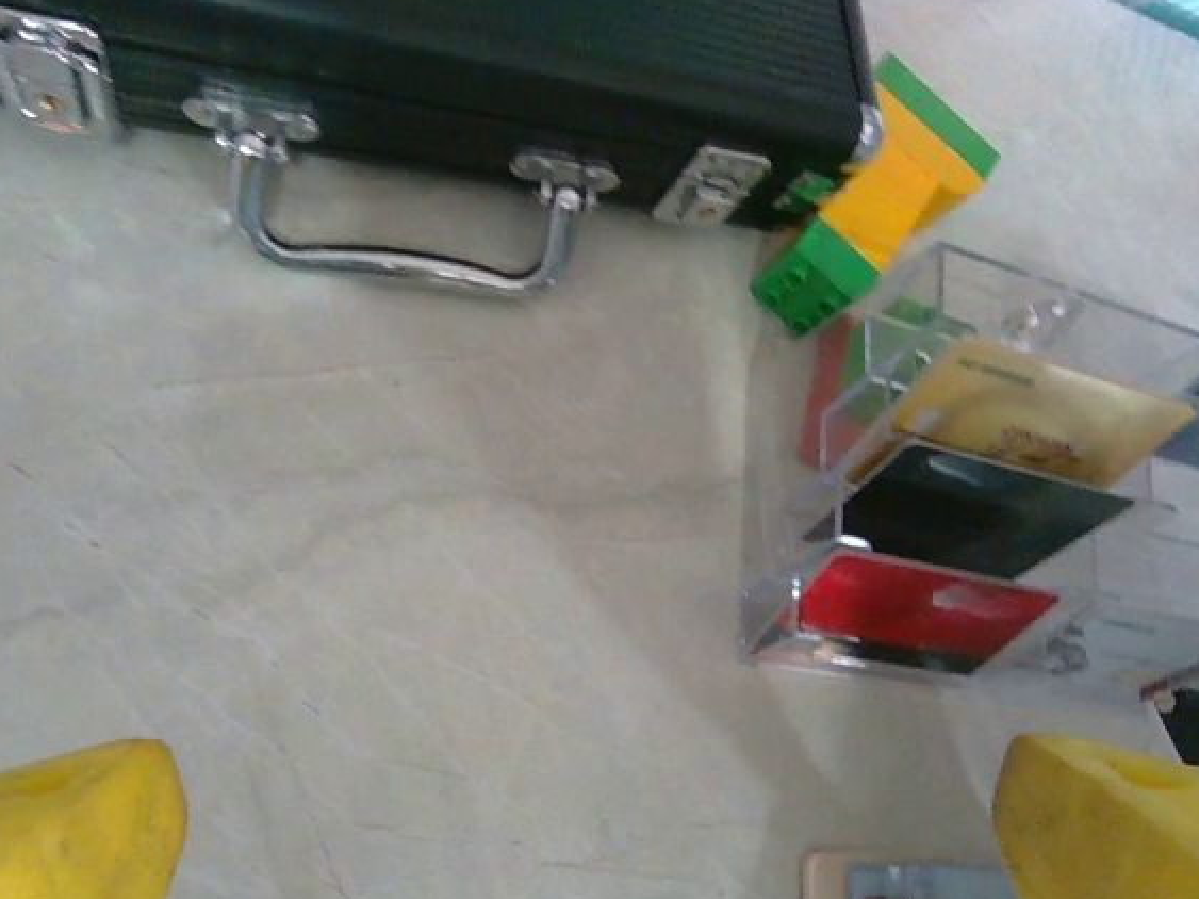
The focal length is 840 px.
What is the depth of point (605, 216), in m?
0.304
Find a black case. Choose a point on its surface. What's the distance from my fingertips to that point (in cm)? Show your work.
Where the fingertips would meet: pixel (587, 785), depth ≈ 9.3 cm
Black case: pixel (403, 43), depth ≈ 22.0 cm
Forward = object depth - fingertip depth = 22.0 - 9.3 = 12.7 cm
Right of the fingertips ≈ -4.8 cm
Down from the fingertips ≈ -14.8 cm
Total distance = √(forward² + right² + down²) = √(12.7² + (-4.8)² + (-14.8)²) = 20.1 cm
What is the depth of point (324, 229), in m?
0.264
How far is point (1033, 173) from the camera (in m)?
0.398
